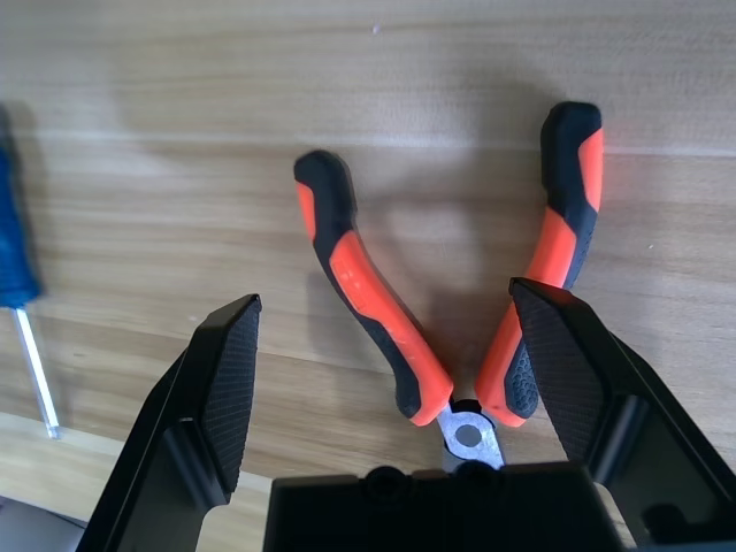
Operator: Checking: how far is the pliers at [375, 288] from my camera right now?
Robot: 14.7 cm.
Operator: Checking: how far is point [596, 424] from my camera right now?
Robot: 8.3 cm.
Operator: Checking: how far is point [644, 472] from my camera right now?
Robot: 7.8 cm.
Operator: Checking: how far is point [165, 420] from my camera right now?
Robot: 7.9 cm.
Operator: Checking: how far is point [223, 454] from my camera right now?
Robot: 9.1 cm.
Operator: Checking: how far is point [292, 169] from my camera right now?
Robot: 16.6 cm.
